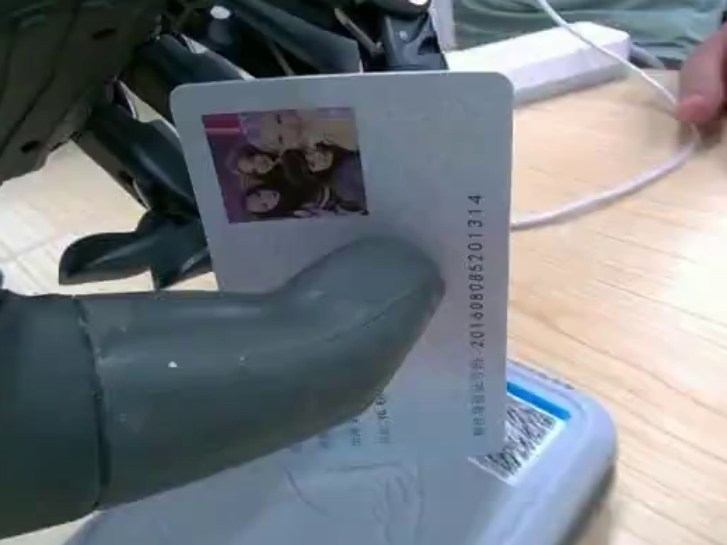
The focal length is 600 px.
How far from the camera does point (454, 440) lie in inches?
5.82

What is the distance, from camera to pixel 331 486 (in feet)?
0.481

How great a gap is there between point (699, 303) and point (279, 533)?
17.2 centimetres

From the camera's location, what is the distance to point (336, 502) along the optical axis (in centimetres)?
14.2

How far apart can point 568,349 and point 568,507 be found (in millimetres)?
84

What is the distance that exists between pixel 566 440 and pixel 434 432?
3.2cm

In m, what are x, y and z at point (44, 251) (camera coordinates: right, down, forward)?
(-0.179, -0.012, 0.345)

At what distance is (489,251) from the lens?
12.6cm

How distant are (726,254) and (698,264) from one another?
0.014 metres

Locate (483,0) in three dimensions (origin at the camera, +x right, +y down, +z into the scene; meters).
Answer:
(0.133, -0.300, 0.647)

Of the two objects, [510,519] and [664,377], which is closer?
[510,519]

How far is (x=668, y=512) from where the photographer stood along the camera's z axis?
0.506 feet

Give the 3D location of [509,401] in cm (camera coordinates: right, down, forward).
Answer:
(3.8, 3.4, 15.6)

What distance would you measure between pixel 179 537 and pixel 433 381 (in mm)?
69

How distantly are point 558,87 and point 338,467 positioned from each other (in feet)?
1.108

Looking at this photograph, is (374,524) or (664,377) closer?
(374,524)

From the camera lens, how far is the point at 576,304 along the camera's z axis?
0.228 meters

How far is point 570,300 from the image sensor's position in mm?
231

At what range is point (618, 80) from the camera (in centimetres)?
41.4

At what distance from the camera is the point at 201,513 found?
147mm
